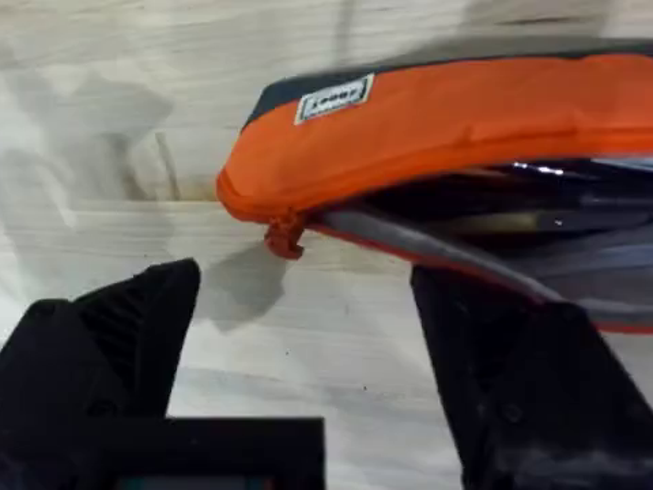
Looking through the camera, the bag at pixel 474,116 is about 6.8in away.
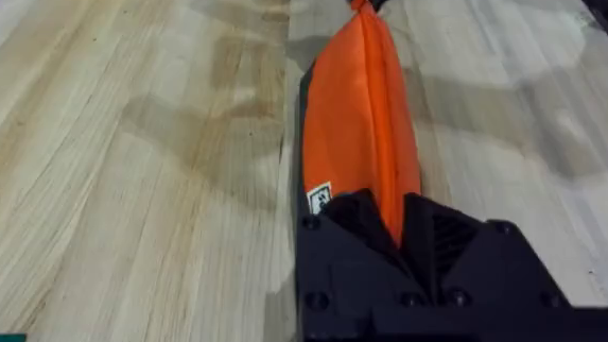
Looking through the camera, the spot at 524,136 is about 14.1in away.
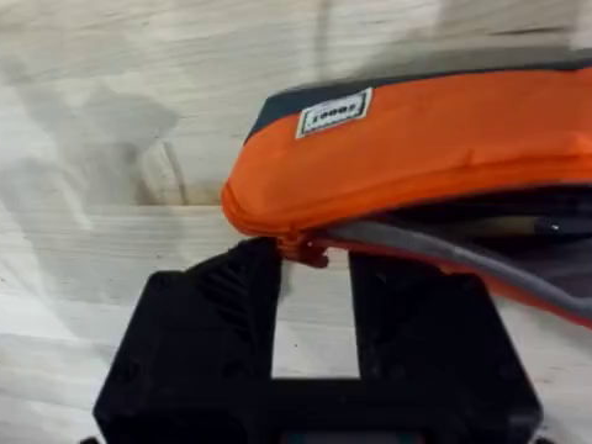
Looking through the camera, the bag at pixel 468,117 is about 6.4in away.
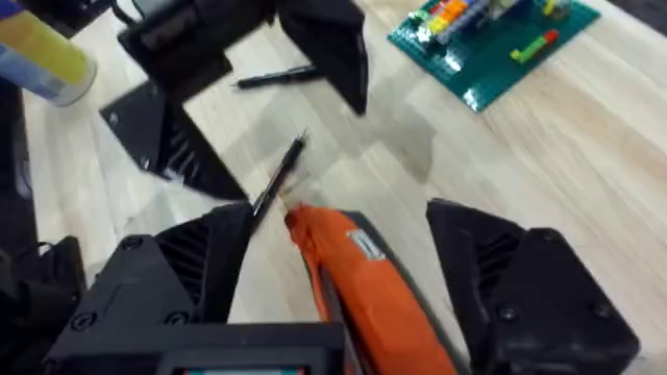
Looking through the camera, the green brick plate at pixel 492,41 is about 16.5in away.
